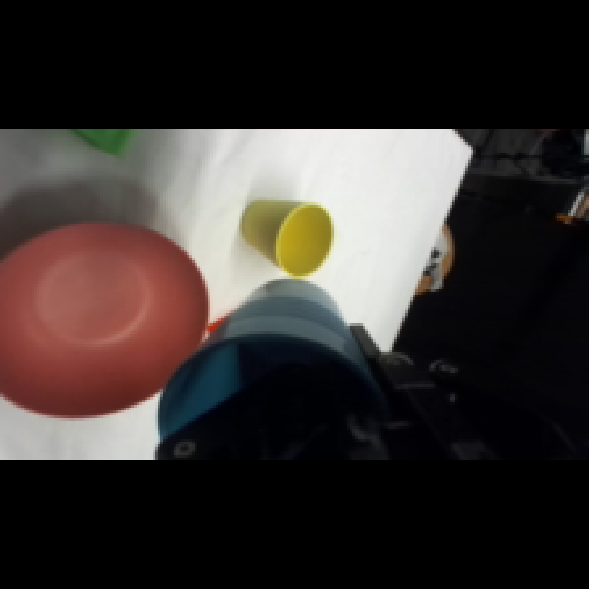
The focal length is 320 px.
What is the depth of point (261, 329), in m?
0.098
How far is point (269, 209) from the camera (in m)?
0.336
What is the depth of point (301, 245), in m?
0.384
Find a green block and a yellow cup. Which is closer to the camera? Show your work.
Green block: pixel (114, 143), depth: about 22.4 cm
Yellow cup: pixel (298, 237), depth: about 38.8 cm
Compare the depths: 22.4 < 38.8
Answer: green block
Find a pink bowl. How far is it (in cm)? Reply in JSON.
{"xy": [95, 316], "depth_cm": 30.3}
